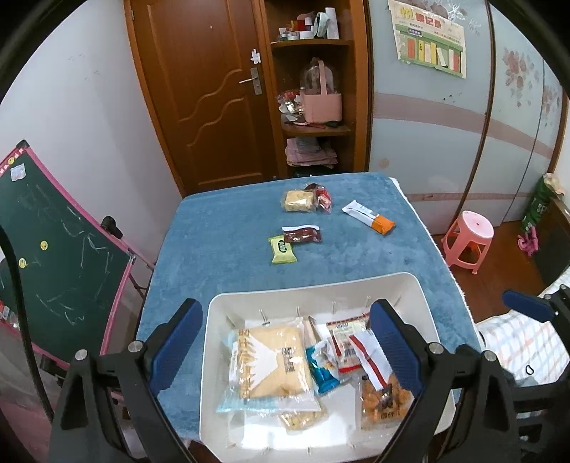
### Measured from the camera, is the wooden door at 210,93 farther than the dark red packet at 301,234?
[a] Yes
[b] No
[a]

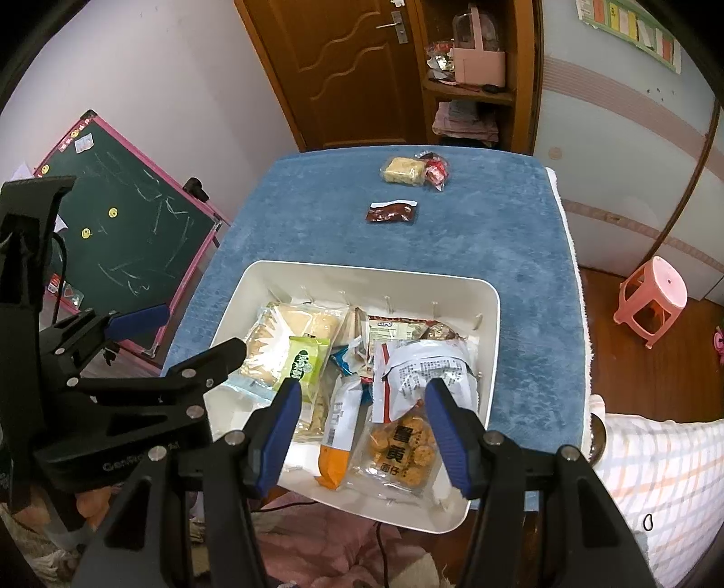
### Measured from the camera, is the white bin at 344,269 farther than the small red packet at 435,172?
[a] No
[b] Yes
[a]

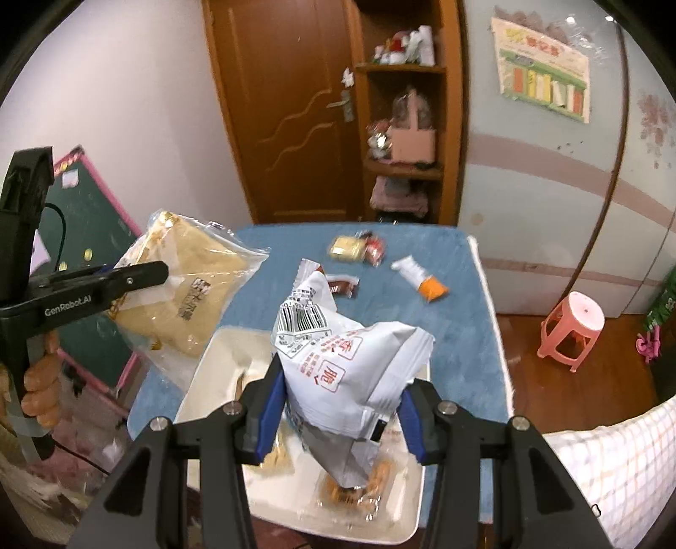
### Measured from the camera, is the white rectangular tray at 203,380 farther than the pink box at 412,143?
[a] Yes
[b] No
[b]

